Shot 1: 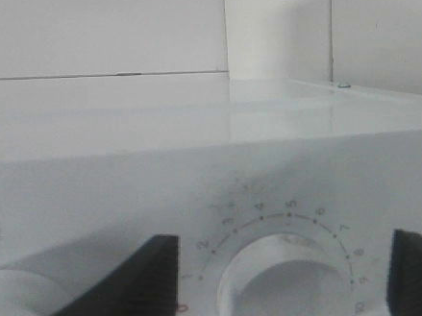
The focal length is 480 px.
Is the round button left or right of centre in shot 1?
Right

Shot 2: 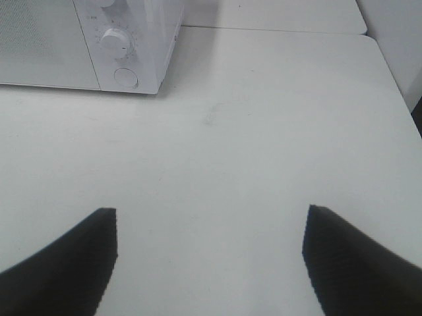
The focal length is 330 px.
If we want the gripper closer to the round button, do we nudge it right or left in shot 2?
Left

